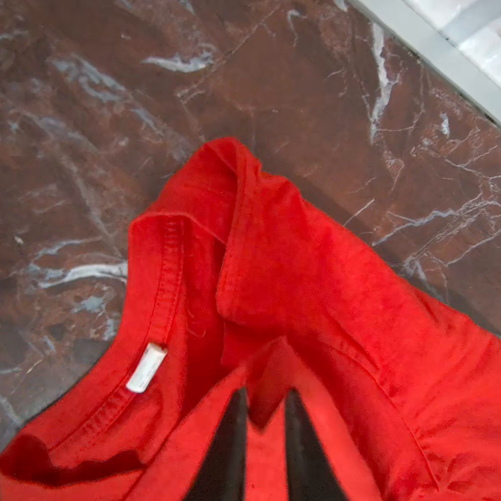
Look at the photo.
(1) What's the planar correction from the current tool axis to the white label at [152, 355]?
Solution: 6.1 centimetres left and 3.8 centimetres down.
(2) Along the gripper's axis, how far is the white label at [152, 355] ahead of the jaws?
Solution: 5.6 centimetres.
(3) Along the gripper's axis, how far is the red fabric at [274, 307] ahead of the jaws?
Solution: 7.7 centimetres.
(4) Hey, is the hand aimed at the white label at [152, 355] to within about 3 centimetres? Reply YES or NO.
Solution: NO.
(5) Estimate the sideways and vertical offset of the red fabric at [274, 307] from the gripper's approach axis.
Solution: 0.7 centimetres right and 2.4 centimetres down.
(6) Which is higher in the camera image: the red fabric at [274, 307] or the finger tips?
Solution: The red fabric at [274, 307].
